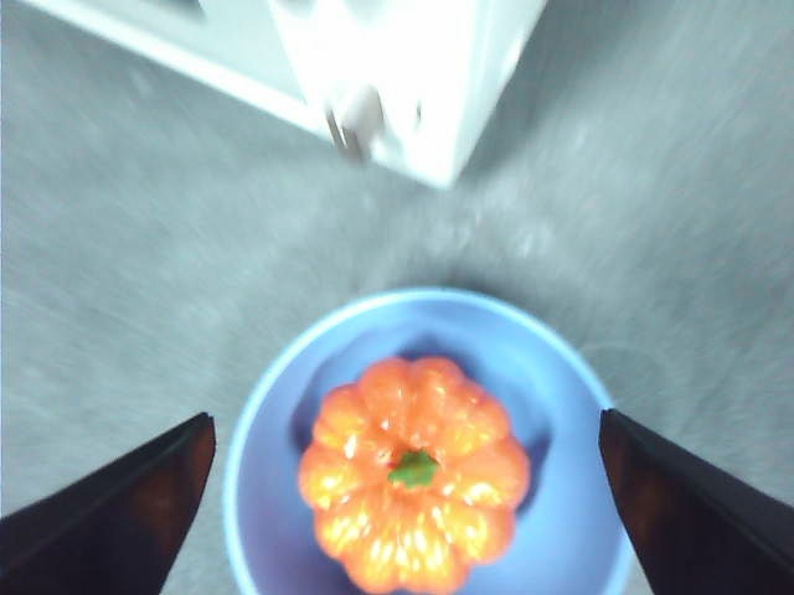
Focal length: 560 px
(1) Determine whether the pumpkin at (416, 476) is within 4 cm of the end-effector fingertips.
Solution: No.
(2) how far is the bowl at (279, 397) in front of gripper along the direction its pointing
A rough figure will do. Use a full sentence.
Solution: The axial distance from the jaws to the bowl at (279, 397) is 7 cm.
(3) Which way must you shift to be aligned with the bowl at (279, 397): left or right? Use a full sentence.
Solution: With respect to the fingers, the bowl at (279, 397) is located on the left.
